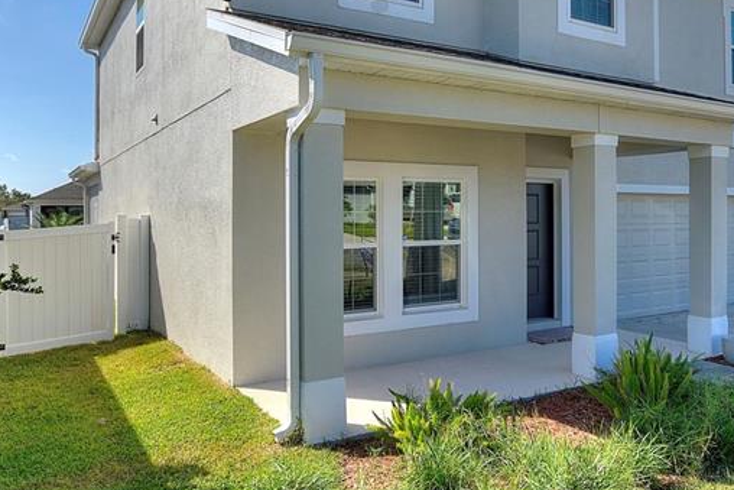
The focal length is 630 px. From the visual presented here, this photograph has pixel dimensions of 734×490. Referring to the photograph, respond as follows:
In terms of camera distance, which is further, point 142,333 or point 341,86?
point 142,333

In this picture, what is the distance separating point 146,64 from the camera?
11076 millimetres

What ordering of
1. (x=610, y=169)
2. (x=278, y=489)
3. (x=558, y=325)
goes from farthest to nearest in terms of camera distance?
1. (x=558, y=325)
2. (x=610, y=169)
3. (x=278, y=489)

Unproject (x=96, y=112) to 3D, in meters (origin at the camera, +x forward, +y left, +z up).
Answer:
(17.06, 6.71, 3.46)

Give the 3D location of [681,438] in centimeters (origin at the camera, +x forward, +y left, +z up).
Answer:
(483, -251, -153)

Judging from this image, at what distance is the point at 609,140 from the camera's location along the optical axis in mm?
7129

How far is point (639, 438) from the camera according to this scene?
5.00 m

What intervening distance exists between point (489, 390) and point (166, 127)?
248 inches

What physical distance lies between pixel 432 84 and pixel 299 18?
1.93 metres

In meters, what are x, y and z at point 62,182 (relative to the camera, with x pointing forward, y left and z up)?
(35.78, 15.54, 3.46)

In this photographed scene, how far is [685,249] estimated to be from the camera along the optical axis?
12.1m

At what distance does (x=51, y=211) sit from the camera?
3245 cm

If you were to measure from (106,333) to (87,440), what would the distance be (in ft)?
15.3

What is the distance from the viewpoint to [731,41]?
471 inches

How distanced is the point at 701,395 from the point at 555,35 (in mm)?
4827

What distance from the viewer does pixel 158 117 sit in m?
10.4

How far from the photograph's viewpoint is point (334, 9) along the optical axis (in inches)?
280

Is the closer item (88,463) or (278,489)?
(278,489)

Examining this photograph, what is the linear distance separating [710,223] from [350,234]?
16.0 feet

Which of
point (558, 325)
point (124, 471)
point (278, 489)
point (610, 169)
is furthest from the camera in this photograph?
point (558, 325)

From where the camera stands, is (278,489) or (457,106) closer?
(278,489)

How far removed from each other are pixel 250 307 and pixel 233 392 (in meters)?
0.93

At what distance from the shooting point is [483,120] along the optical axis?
6.31 meters
